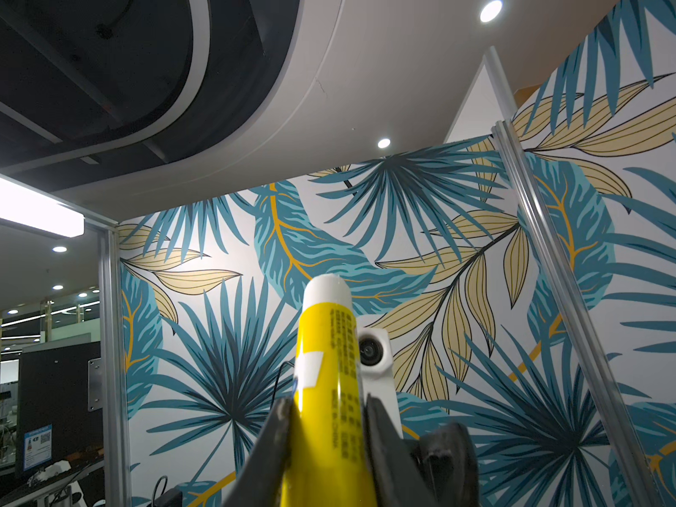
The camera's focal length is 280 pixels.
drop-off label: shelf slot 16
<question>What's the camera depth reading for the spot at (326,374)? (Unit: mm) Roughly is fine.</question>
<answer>~88 millimeters.</answer>
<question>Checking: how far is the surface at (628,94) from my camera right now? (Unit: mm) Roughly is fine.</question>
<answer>~468 millimeters.</answer>
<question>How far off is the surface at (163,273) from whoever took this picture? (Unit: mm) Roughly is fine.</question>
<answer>~664 millimeters.</answer>
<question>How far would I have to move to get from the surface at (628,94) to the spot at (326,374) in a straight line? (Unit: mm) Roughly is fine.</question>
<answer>~658 millimeters.</answer>
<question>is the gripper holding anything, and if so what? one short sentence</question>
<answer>It's holding a yellow tube with a white cap.</answer>
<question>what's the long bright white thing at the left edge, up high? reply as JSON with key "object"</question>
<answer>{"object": "light fixture"}</answer>
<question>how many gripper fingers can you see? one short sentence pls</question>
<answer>Two gripper fingers are visible.</answer>
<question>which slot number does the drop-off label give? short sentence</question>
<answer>The label gives slot 16.</answer>
